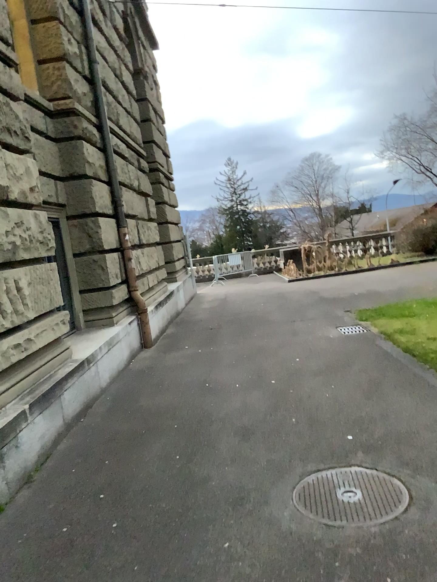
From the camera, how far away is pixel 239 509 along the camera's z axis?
9.03 feet

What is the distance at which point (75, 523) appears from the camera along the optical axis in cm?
278

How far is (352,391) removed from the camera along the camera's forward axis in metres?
4.50

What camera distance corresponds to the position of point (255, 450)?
3.51 m

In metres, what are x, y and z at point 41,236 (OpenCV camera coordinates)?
(-1.66, -0.45, 4.56)

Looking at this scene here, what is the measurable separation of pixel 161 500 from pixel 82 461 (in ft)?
3.04

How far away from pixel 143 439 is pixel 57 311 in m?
1.63

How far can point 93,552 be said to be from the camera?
97.8 inches

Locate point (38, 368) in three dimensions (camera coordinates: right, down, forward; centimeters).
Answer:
(-153, 72, 415)

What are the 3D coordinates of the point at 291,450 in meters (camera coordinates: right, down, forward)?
(0.53, 1.18, 3.45)

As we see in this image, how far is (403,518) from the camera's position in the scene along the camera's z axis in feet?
8.20

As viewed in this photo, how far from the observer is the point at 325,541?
238cm

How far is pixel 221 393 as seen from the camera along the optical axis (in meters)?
4.92

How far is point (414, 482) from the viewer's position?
9.29 ft

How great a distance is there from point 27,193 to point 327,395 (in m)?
3.30

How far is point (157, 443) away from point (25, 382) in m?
1.17
